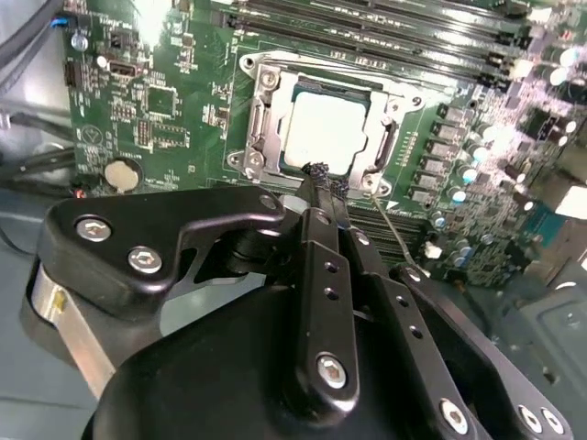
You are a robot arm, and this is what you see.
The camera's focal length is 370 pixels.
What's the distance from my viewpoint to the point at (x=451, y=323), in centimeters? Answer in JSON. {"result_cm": 10.1}
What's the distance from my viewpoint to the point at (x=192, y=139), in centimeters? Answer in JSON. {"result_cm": 21.4}
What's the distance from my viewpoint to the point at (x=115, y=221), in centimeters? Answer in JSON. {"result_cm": 7.7}
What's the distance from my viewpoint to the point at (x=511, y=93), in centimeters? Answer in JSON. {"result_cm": 18.1}
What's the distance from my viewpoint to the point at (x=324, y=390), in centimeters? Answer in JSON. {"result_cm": 5.8}
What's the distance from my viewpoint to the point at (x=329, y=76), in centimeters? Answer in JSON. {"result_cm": 19.2}
